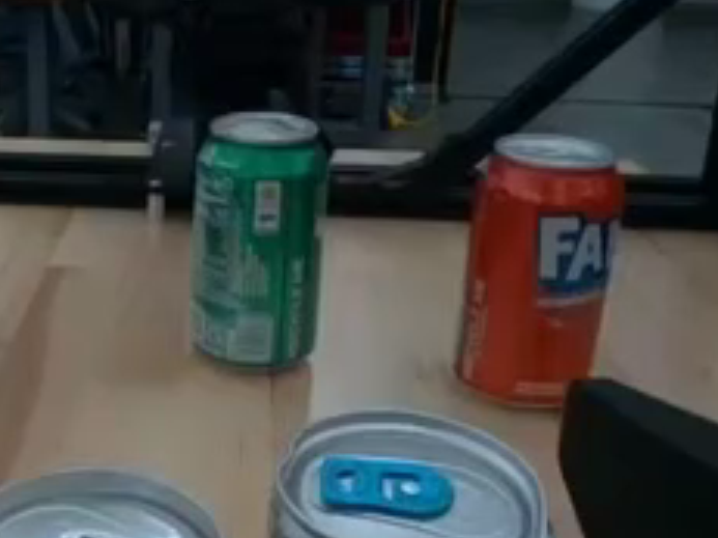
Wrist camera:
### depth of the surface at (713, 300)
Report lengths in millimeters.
About 669 mm.

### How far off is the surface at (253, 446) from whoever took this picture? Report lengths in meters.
It's roughly 0.454 m from the lens.

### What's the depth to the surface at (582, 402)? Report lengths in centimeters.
Estimated at 11.0 cm.

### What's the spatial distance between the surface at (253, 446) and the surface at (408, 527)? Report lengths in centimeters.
My estimate is 27.3 cm.

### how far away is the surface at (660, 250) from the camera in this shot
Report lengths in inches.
Roughly 29.4 in from the viewpoint.

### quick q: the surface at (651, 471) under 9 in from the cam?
Yep

